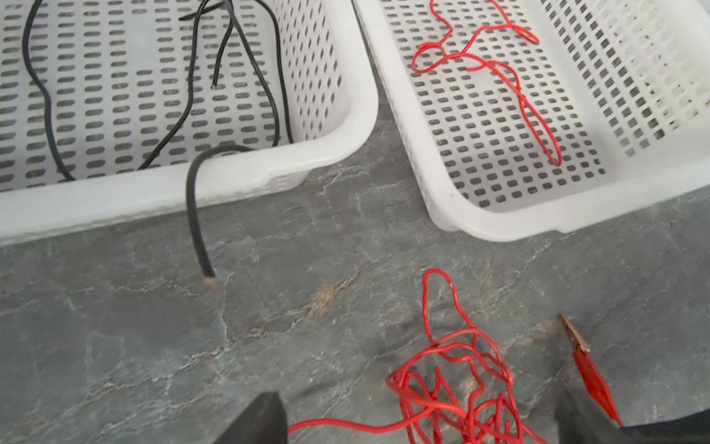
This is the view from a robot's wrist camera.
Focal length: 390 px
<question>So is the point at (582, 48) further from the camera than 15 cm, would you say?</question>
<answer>Yes</answer>
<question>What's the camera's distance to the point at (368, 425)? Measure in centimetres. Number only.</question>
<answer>24.7</answer>
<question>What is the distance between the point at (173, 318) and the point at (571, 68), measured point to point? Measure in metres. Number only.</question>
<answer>0.386</answer>
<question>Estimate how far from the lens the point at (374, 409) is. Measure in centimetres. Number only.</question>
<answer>25.0</answer>
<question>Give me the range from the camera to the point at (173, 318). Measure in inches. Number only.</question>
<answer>10.2</answer>
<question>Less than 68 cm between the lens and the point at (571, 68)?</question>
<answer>Yes</answer>
